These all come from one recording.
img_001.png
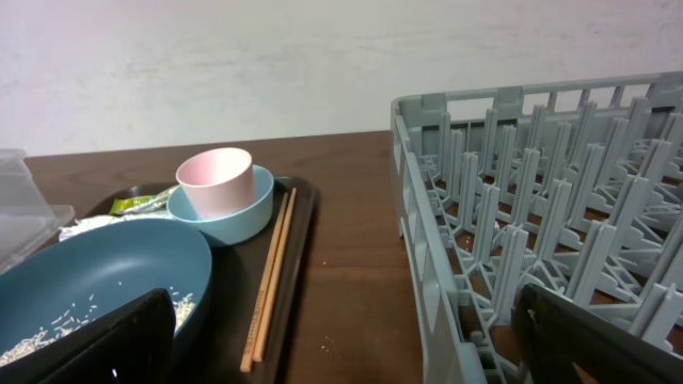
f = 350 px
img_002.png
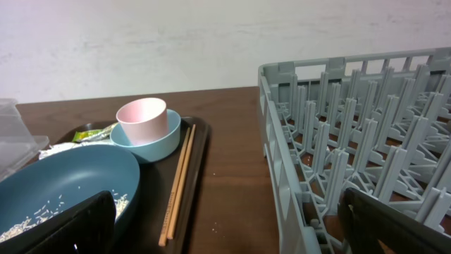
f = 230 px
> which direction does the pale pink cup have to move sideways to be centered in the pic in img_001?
Right.
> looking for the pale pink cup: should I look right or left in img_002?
Left.
